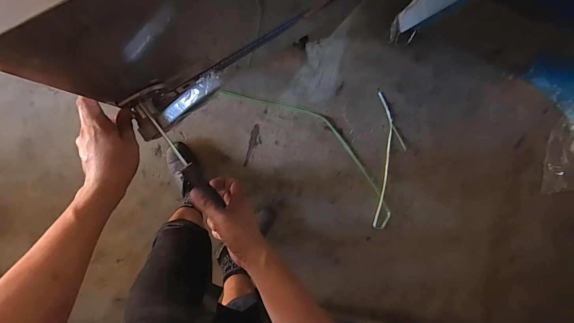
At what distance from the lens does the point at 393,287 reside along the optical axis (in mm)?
1427

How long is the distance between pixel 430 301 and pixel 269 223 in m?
0.846

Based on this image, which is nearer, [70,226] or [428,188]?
[70,226]

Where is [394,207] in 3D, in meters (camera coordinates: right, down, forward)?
(0.489, 0.208, 1.406)

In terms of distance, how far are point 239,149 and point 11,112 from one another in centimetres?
83.5

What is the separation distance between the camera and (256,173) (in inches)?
51.91

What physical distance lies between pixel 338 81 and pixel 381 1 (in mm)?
444

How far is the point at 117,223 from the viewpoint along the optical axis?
3.960ft

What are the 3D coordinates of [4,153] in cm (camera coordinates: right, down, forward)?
(-103.7, -3.1, 113.3)

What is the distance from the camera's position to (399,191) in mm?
1427

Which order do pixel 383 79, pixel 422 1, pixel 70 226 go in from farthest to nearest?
pixel 383 79
pixel 422 1
pixel 70 226

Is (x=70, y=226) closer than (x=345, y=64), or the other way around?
(x=70, y=226)

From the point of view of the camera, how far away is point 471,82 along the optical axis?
56.24 inches

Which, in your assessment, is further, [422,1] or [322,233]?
[322,233]

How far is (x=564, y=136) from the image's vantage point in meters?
1.409

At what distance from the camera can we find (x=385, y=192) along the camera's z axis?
1.410m

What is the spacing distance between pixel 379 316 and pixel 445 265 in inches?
15.17

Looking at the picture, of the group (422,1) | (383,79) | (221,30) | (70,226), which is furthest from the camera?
(383,79)

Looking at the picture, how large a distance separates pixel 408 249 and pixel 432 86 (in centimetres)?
75.4

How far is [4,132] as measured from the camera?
3.701 feet

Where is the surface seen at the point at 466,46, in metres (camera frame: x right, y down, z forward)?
(0.765, -0.493, 1.316)

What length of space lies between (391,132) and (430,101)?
0.816 feet

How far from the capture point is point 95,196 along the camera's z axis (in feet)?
1.309
